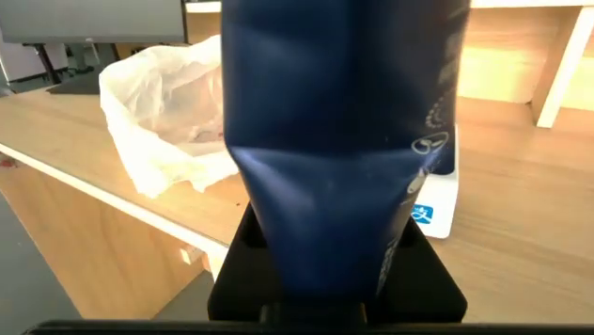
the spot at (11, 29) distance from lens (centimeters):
81.0
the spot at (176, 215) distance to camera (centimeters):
33.8
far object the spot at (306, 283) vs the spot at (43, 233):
spot at (43, 233)
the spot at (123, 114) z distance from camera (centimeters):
35.4
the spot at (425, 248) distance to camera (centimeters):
8.0
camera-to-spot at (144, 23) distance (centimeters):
66.8
